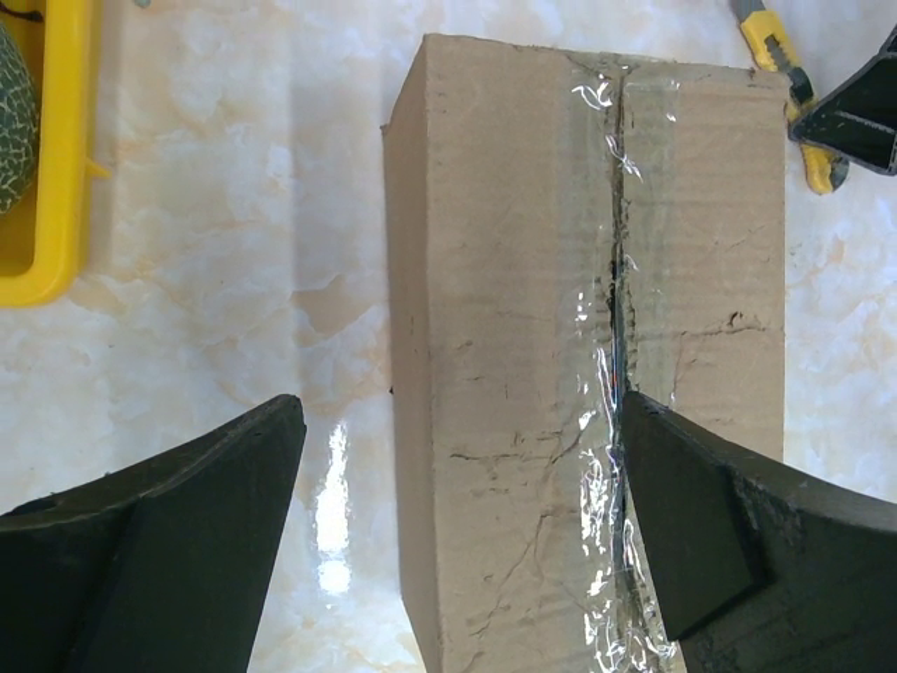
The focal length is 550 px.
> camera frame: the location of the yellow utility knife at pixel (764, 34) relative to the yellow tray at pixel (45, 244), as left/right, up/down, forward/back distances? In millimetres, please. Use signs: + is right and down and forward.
358, -163, 149
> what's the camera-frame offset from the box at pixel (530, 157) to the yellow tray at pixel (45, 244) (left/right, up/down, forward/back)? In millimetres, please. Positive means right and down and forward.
-185, 35, -7
